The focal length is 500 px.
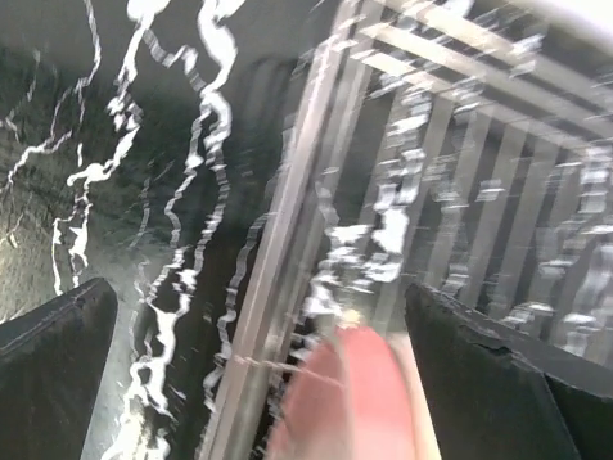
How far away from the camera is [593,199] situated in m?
0.410

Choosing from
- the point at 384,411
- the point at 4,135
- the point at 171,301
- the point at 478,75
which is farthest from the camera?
the point at 478,75

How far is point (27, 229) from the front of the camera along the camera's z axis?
262 millimetres

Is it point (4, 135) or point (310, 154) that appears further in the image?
point (310, 154)

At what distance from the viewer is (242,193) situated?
30.4cm

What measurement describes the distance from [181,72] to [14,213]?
121mm

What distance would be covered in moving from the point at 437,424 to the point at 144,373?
21.5 centimetres

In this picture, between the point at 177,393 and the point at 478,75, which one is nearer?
the point at 177,393

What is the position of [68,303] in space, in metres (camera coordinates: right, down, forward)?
(-0.057, 0.018, 0.115)

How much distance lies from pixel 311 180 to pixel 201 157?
7.2 centimetres

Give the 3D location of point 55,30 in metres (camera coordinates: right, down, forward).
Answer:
(-0.134, -0.107, 0.257)

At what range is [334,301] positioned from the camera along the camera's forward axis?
13.22 inches

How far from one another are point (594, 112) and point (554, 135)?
0.141ft

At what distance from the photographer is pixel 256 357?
1.050ft

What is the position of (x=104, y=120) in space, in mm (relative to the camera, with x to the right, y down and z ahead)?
(-112, -61, 271)

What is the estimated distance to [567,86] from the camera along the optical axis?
388 mm

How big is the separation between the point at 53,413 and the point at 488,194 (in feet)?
1.093

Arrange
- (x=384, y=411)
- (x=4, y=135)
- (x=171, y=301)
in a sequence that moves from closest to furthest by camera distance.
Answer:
(x=384, y=411) → (x=4, y=135) → (x=171, y=301)

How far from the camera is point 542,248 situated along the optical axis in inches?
15.60

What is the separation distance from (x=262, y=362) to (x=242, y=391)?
2.2 cm

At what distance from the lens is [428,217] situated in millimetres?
355

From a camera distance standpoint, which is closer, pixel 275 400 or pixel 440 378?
pixel 440 378

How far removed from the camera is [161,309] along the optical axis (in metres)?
0.294
